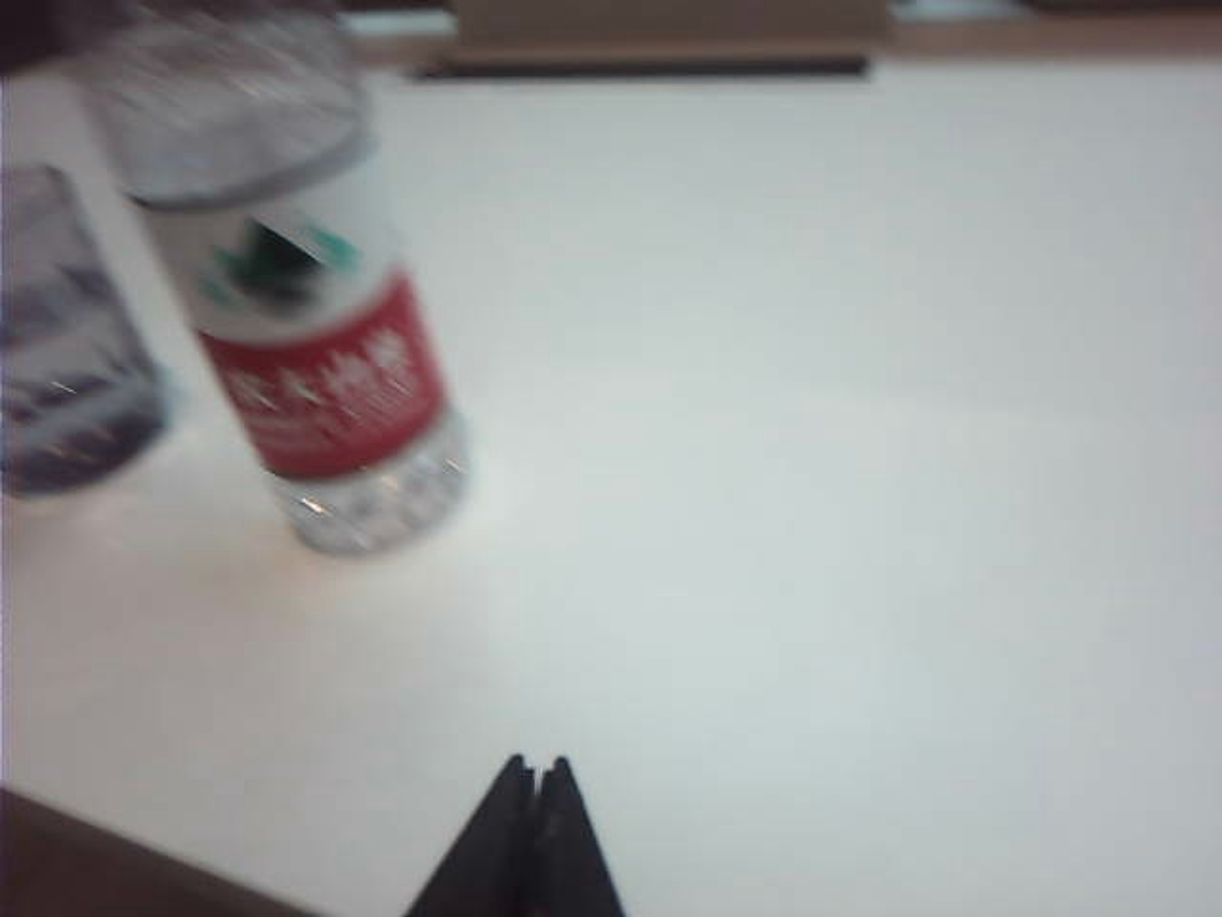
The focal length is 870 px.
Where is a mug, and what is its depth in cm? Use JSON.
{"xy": [67, 344], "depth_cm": 30.8}
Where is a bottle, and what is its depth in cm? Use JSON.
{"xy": [316, 344], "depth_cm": 21.7}
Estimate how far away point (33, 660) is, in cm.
26.5
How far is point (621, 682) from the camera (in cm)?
23.1
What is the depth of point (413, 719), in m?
0.231
